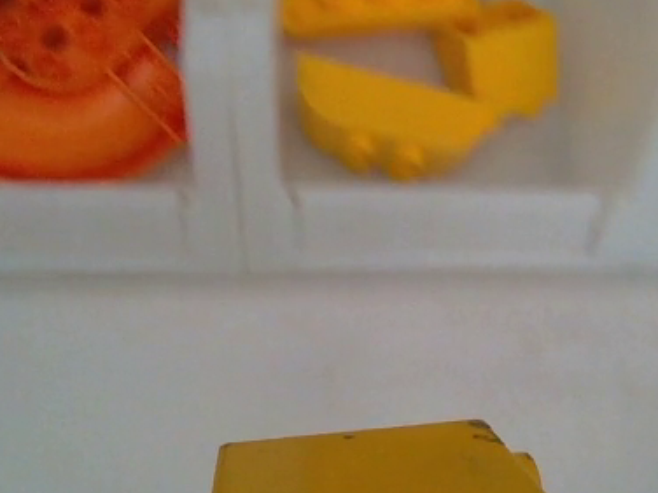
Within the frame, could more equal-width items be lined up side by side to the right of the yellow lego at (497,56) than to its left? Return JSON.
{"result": "no"}
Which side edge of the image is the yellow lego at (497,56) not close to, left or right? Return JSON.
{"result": "left"}
